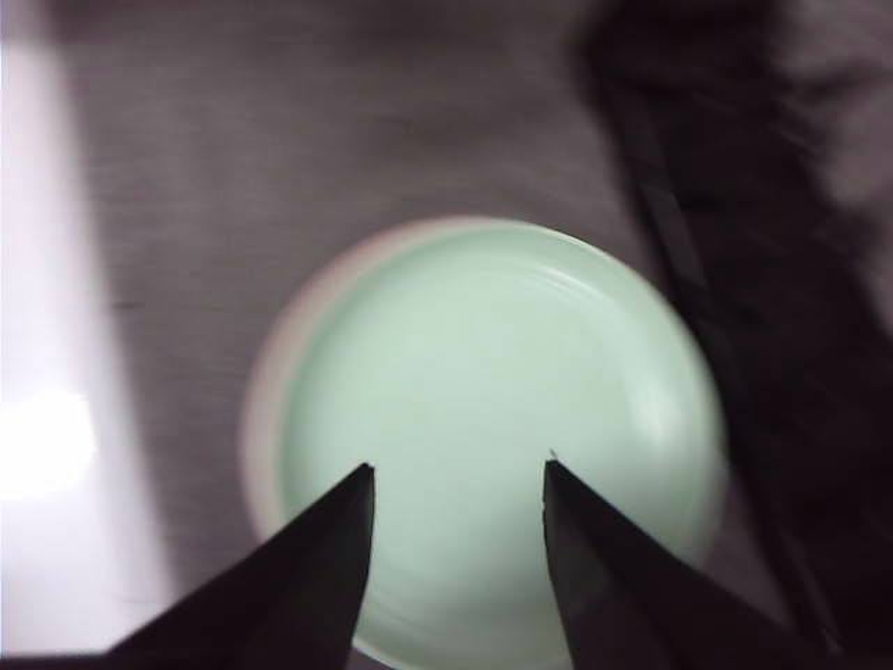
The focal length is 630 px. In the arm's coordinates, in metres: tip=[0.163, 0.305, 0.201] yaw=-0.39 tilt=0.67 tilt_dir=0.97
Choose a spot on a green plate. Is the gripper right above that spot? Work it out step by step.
Green plate: pixel (466, 349)
Where the gripper would land: (392, 501)
Error right in the picture ~ 0.034 m
Error up in the picture ~ 0.073 m
Picture right, in the arm's axes = (cos(yaw), sin(yaw)) = (cos(-0.39), sin(-0.39)) = (0.925, -0.380)
Picture up, in the arm's axes = (-sin(yaw), cos(yaw)) = (0.380, 0.925)
Move = error right * picture right + error up * picture up = 0.034 * (0.925, -0.380) + 0.073 * (0.380, 0.925) = (0.059, 0.055) m
Goal = tip + move = (0.163, 0.305) + (0.059, 0.055) = (0.222, 0.360) m
Length of the move = sqrt(0.059**2 + 0.055**2) = 0.081 m
Lined up (within 0.02 m)? 0.081 >= 0.02, so no
